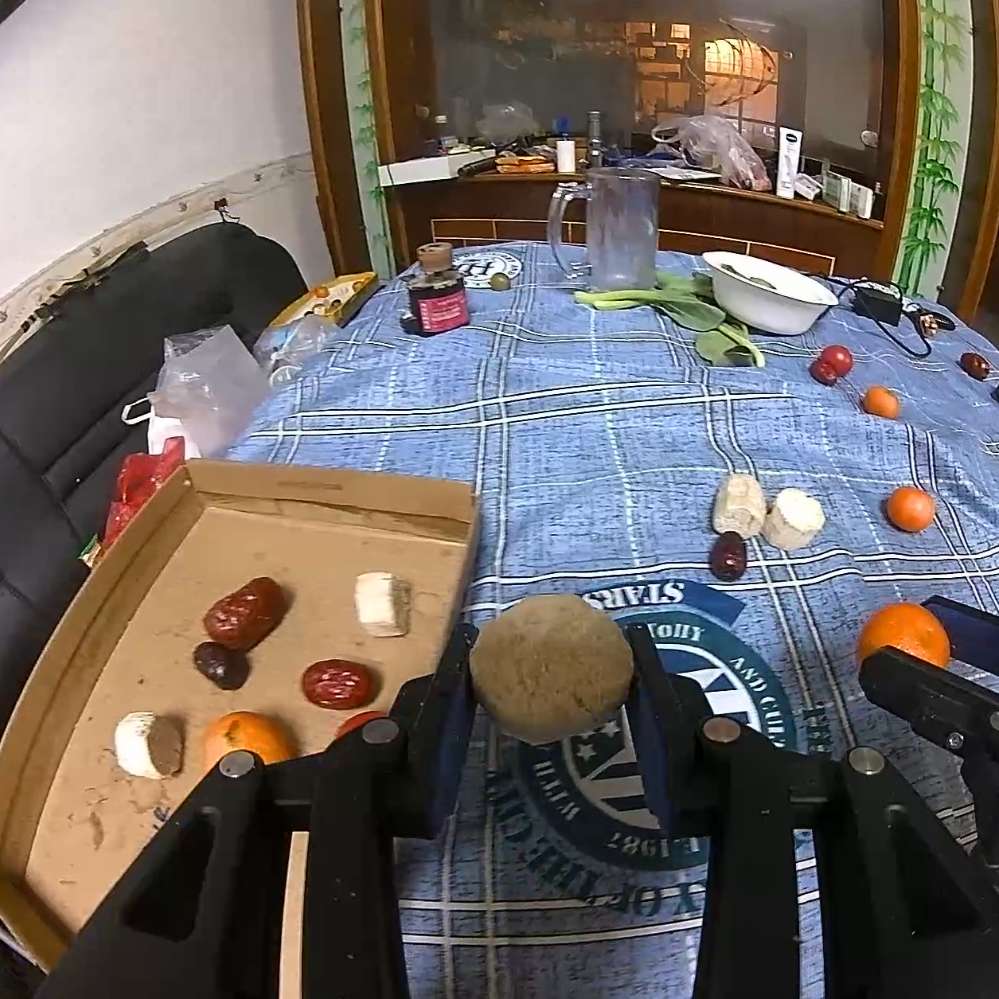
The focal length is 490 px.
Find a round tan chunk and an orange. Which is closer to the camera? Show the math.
Round tan chunk: pixel (550, 667), depth ≈ 9.4 cm
Orange: pixel (908, 627), depth ≈ 11.5 cm
Compare the depths: 9.4 < 11.5
Answer: round tan chunk
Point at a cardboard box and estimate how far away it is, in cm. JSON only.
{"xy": [169, 577], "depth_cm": 22.7}
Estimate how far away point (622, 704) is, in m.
0.097
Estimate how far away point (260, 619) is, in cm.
19.7
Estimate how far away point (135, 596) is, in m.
0.206
